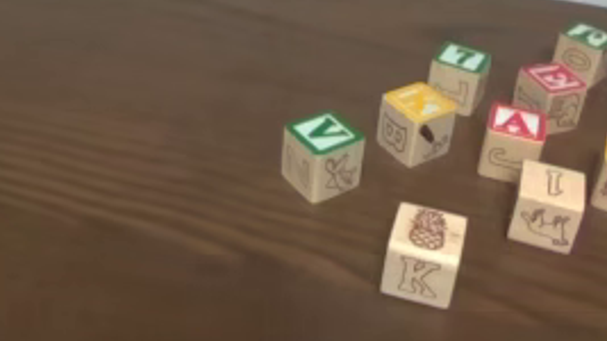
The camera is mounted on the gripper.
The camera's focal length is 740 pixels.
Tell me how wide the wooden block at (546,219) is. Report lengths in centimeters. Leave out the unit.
2.7
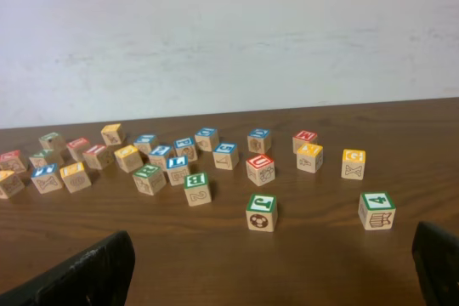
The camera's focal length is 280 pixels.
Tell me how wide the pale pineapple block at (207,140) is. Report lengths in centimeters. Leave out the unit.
3.9
